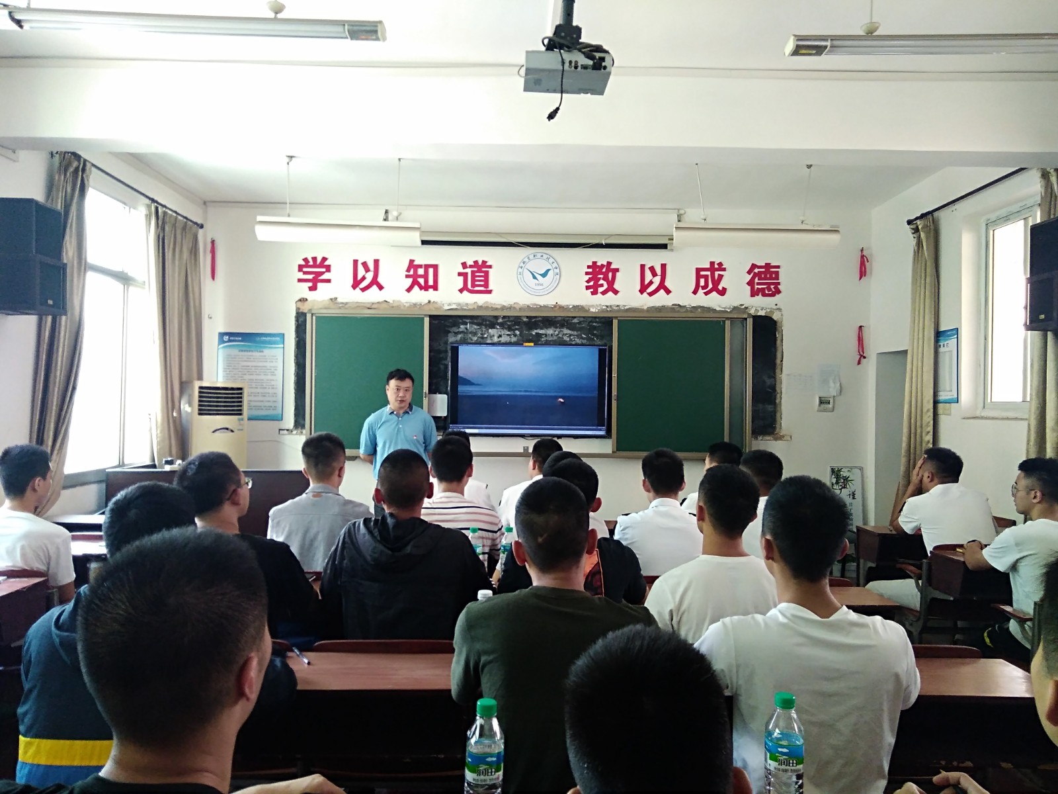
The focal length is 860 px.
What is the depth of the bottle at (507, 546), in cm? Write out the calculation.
Edges: (509, 524), (502, 574)
Real size ≈ 19.5 cm
Size in the image = sqrt((509 - 502)^2 + (574 - 524)^2) = 50 px
Depth = focal length * real size / size in the image = 860 * 19.5 / 50 = 335.4 cm
